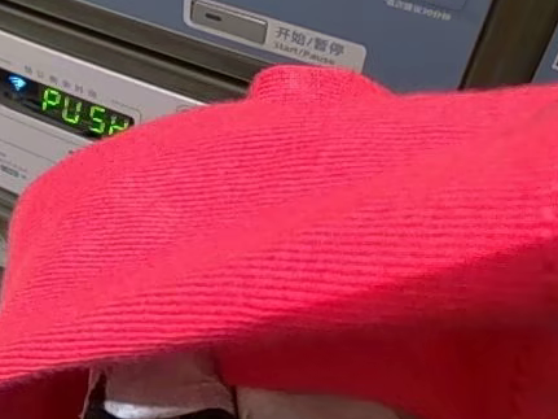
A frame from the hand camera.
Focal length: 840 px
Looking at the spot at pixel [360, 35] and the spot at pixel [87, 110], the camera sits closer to the spot at pixel [360, 35].
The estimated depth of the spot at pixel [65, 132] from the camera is 14.6 inches.
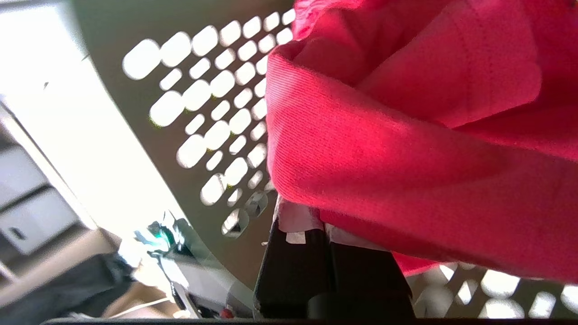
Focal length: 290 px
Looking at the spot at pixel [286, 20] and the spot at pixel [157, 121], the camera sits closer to the spot at pixel [157, 121].
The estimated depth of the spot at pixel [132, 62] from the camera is 8.9 inches.
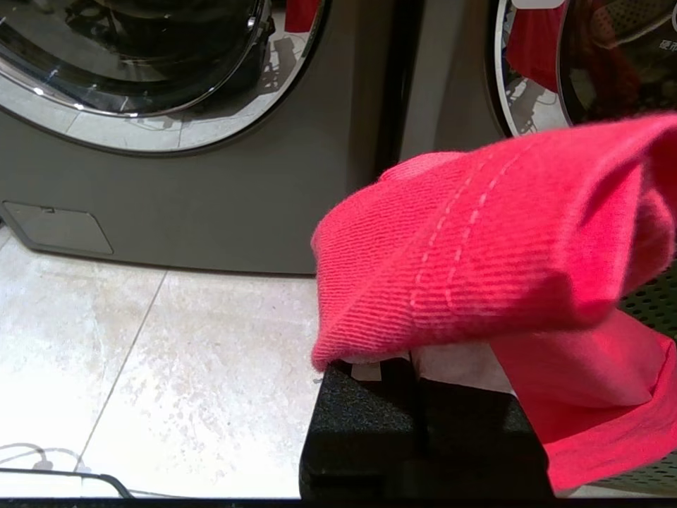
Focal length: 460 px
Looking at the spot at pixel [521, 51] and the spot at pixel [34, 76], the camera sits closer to the spot at pixel [521, 51].
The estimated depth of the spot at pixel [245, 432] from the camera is 27.9 inches.
